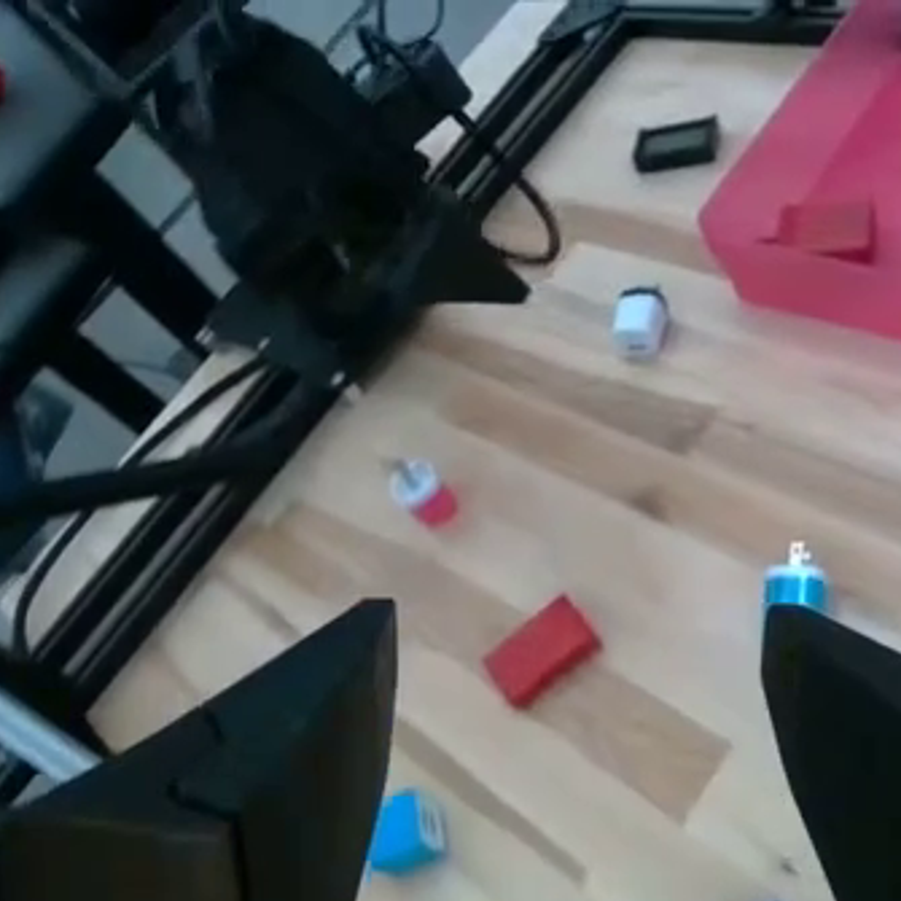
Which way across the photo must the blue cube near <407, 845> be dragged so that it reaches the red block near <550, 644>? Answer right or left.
right
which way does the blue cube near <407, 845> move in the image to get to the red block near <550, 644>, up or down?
up
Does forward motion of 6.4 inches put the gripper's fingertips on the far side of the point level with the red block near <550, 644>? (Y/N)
N
